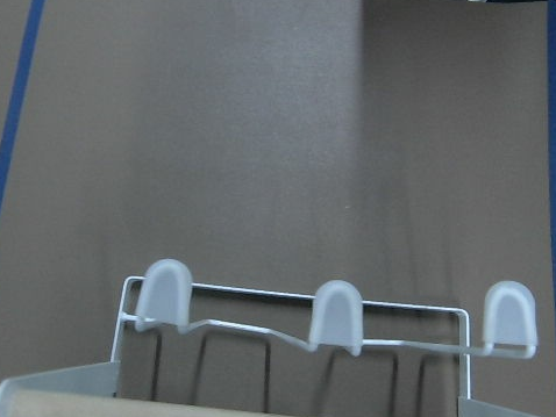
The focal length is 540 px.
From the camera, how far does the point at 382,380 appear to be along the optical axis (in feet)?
1.17

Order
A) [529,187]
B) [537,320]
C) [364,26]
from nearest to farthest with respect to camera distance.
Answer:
[537,320]
[529,187]
[364,26]

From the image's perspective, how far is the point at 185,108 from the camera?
398mm

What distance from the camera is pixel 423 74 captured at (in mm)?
413

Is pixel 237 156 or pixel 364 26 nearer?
pixel 237 156

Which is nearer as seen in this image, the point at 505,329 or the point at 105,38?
the point at 505,329

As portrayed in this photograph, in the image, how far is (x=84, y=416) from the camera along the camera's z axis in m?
0.18

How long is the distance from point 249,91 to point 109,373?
22.1 cm

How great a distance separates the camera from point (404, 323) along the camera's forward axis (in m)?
0.36

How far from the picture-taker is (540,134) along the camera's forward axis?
0.41 metres

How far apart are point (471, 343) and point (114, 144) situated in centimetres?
28.5

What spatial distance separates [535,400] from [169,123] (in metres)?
0.32

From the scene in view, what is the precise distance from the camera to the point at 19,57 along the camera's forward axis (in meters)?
0.40

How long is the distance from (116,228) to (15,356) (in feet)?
0.35

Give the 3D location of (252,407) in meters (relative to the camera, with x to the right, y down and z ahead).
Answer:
(-0.016, 0.129, 0.346)

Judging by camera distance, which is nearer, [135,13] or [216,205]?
[216,205]

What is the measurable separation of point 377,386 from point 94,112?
278 mm

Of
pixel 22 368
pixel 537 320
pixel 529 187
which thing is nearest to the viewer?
pixel 22 368

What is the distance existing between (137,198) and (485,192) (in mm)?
250

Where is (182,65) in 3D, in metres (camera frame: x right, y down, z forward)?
(-0.073, -0.108, 0.407)

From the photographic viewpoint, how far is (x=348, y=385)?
353mm

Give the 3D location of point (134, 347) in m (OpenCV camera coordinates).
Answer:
(-0.095, 0.092, 0.352)

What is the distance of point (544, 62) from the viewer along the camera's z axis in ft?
1.38
